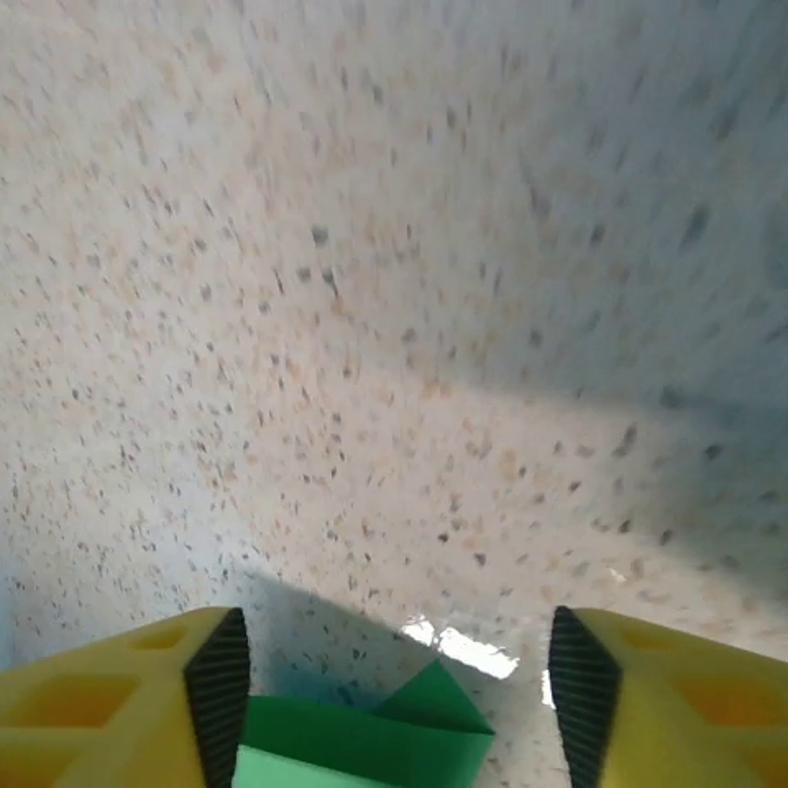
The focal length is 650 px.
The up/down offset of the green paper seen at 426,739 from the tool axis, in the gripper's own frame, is 49mm down.
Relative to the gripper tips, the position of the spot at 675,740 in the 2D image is lower.
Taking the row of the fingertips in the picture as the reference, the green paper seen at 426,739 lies below it.
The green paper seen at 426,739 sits 53mm from the gripper's fingertips.
